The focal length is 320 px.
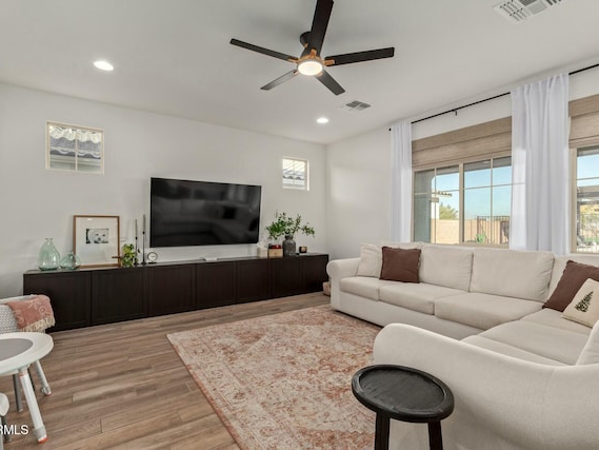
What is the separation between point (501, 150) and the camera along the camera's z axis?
3.79 m

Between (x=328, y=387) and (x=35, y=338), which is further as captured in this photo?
(x=328, y=387)

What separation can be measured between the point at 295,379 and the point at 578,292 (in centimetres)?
222

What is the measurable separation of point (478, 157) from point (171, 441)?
4.26 meters

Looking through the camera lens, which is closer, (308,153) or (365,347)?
(365,347)

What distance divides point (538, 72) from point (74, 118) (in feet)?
17.4

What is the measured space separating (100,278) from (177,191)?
150 centimetres

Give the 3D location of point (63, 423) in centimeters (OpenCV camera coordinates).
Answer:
(-142, 119, 186)

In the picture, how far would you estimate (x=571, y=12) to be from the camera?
240 cm

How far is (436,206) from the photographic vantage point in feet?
15.0

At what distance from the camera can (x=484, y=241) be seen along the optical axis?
4043mm

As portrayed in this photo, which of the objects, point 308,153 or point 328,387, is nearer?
point 328,387

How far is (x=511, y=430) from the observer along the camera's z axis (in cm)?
109

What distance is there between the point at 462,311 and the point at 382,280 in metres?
1.19

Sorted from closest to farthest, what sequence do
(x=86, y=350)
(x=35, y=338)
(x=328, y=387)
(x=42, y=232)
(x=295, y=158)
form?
(x=35, y=338) → (x=328, y=387) → (x=86, y=350) → (x=42, y=232) → (x=295, y=158)

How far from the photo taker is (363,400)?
3.76 feet

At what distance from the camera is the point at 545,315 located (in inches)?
98.4

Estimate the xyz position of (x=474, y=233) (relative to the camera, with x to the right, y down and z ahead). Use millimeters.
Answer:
(2249, 107, 4150)

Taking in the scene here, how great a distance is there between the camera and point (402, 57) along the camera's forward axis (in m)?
2.99

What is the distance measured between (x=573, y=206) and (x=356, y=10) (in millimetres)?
2888

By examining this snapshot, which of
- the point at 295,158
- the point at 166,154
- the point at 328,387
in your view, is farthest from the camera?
the point at 295,158

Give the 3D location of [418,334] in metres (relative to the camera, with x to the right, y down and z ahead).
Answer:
(0.53, 0.49, 1.44)

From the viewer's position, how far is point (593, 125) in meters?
3.13
